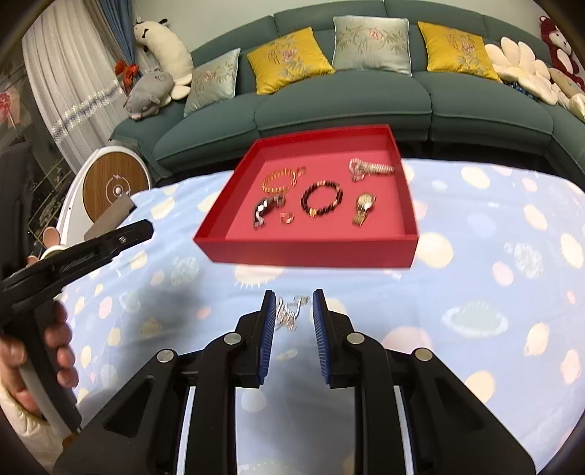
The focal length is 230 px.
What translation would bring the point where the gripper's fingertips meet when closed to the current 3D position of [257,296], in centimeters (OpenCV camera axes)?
(-3.9, 2.7, 10.3)

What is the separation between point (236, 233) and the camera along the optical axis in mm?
308

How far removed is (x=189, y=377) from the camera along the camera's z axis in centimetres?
6.1

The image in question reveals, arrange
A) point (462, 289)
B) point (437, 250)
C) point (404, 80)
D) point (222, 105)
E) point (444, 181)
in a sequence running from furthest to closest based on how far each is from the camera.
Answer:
point (222, 105) > point (404, 80) > point (444, 181) > point (437, 250) > point (462, 289)

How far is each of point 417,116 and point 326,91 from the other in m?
0.37

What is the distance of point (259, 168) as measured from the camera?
0.40 metres

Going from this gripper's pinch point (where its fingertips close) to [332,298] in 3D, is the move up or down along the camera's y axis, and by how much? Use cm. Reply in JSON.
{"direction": "down", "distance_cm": 2.3}

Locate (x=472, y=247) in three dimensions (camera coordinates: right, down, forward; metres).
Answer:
(0.200, 0.012, 0.191)

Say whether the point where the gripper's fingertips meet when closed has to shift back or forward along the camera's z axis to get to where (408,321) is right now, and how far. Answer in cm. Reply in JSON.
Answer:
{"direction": "forward", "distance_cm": 4.2}

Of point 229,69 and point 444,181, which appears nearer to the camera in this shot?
point 444,181

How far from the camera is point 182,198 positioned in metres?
0.43

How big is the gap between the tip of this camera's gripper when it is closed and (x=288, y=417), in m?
0.12

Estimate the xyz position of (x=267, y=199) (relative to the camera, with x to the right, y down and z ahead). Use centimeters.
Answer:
(-3.6, -5.4, 31.8)

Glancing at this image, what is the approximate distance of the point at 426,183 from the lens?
0.27 m

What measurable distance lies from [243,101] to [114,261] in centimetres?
94.7

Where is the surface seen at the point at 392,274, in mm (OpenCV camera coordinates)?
(98, 37, 205)

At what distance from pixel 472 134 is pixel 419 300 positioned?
2.792 ft

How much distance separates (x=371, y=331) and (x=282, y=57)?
4.196ft

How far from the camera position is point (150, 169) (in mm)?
1199

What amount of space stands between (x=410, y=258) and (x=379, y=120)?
2.320ft

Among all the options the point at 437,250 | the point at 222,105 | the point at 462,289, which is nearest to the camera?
the point at 462,289

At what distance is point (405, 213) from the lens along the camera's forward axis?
0.23 m

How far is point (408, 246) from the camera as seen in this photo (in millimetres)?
178

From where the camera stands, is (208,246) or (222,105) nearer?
(208,246)

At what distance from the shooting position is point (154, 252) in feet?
1.12

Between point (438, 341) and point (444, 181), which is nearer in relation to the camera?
point (438, 341)

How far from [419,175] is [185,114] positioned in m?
1.47
